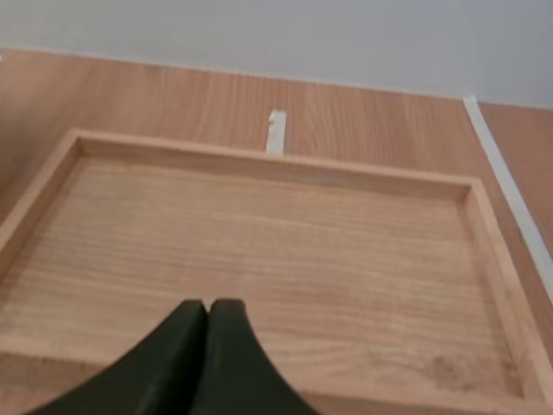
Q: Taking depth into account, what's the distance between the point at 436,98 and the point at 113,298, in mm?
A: 328 millimeters
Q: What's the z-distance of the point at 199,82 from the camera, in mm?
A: 447 millimeters
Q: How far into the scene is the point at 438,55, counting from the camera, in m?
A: 0.443 meters
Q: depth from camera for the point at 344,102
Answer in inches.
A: 17.5 inches
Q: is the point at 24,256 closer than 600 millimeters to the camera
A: yes
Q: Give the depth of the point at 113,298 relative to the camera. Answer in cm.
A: 25.9 centimeters
